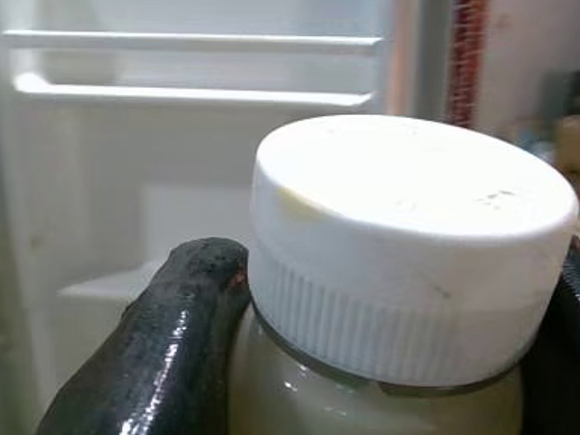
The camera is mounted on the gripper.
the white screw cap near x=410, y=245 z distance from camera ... 0.06 m
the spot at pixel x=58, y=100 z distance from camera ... 0.53 m
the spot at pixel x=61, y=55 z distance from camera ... 0.52 m
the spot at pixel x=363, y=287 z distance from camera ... 0.06 m
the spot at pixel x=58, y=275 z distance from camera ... 0.59 m
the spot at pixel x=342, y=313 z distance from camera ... 0.06 m
